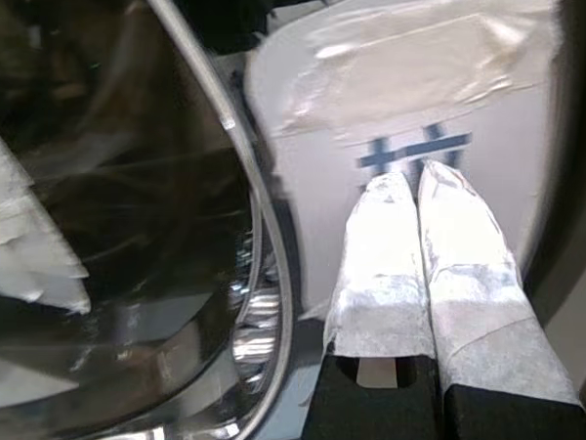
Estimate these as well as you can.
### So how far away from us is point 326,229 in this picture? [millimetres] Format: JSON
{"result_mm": 125}

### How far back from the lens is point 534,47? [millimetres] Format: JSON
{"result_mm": 100}

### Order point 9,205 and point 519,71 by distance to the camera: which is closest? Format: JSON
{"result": "point 519,71"}

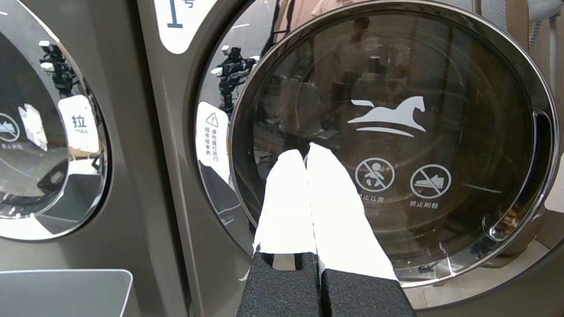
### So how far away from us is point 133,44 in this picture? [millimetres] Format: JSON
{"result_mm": 530}

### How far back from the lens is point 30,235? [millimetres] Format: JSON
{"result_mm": 722}

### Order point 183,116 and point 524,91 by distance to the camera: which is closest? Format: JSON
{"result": "point 524,91"}

